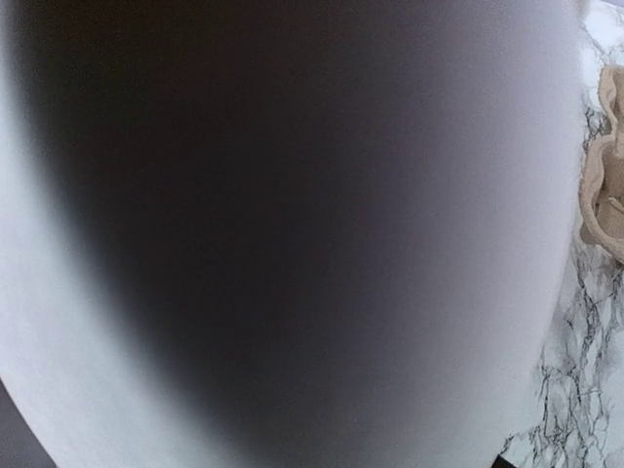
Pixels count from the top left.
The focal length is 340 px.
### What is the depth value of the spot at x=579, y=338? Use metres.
0.172 metres.

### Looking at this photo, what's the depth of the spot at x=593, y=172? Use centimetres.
17.0 centimetres.

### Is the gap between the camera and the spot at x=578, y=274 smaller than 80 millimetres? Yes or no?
No.

